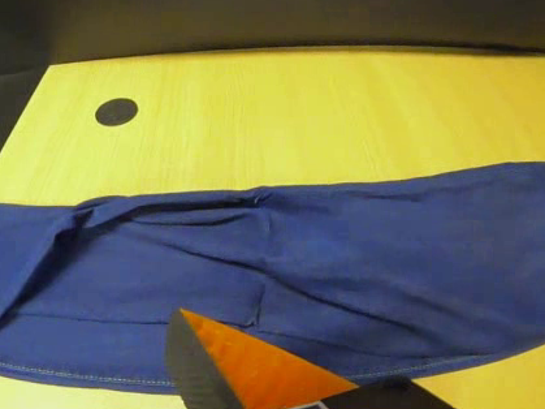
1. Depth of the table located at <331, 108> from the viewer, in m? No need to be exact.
0.43 meters
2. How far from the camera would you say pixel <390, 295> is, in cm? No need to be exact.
29 centimeters
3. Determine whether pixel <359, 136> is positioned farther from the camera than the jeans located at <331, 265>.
Yep
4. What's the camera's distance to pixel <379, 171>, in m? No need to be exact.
0.38 meters
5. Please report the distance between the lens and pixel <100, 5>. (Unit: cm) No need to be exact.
39 centimeters
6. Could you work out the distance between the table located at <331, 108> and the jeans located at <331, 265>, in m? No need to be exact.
0.21 meters
